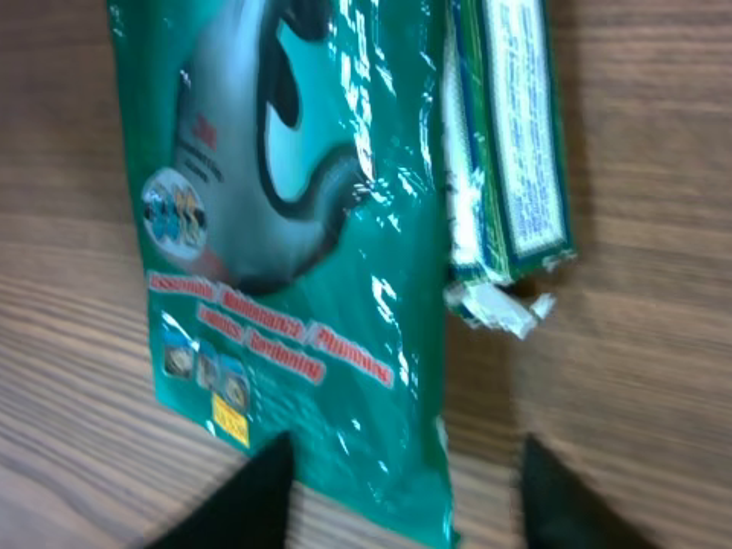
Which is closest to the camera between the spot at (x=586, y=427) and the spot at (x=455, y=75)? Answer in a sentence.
From the camera's viewpoint, the closer of the spot at (x=586, y=427) and the spot at (x=455, y=75) is the spot at (x=455, y=75).
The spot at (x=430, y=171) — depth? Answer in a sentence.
The z-distance from the camera to the spot at (x=430, y=171) is 10.0cm.
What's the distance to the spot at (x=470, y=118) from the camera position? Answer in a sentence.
The camera is separated from the spot at (x=470, y=118) by 9.9cm.
